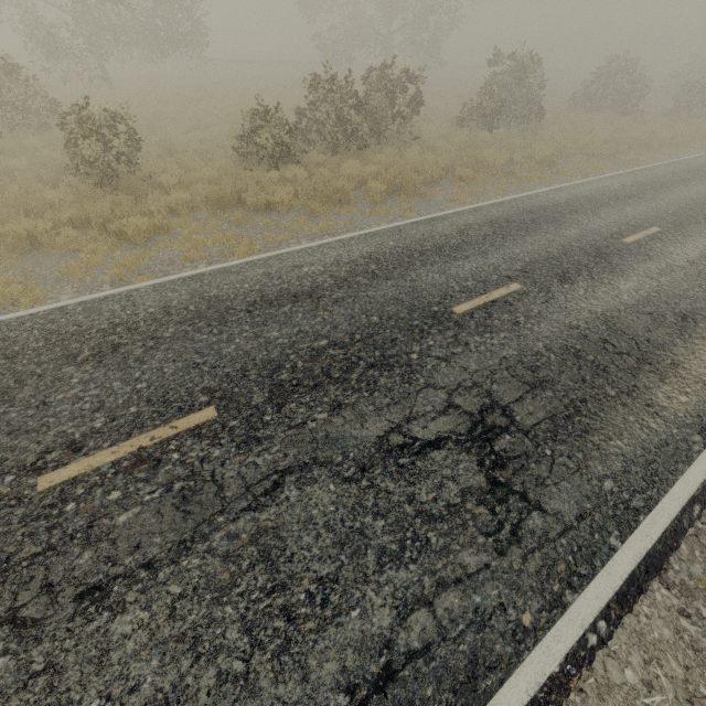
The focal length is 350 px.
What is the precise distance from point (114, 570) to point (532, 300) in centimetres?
690

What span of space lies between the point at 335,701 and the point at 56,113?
806 inches

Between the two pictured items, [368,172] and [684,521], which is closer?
[684,521]

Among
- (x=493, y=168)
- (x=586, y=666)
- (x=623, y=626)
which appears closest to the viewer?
(x=586, y=666)

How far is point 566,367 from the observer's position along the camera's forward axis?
518 centimetres

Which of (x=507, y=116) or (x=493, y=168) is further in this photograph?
(x=507, y=116)

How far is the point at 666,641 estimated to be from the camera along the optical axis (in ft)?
9.93

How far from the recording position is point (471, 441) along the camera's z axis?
4.16 metres

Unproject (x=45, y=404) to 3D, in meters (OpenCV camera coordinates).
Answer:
(-3.68, 0.61, 4.22)

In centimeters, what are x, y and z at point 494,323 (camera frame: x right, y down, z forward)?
(235, -48, 585)

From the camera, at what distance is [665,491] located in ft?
12.8

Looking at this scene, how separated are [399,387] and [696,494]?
137 inches

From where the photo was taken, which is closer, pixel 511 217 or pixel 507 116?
pixel 511 217

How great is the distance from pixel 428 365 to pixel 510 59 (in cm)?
2185

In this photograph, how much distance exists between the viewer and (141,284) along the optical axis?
6.43 m

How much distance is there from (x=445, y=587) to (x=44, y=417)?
15.3 feet

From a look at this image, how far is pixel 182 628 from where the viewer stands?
2754mm

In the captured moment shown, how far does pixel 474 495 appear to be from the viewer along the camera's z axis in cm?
369

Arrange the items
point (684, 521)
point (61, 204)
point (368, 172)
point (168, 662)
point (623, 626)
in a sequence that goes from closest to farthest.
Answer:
point (168, 662) → point (623, 626) → point (684, 521) → point (61, 204) → point (368, 172)

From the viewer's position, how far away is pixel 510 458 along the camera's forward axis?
4.04 meters
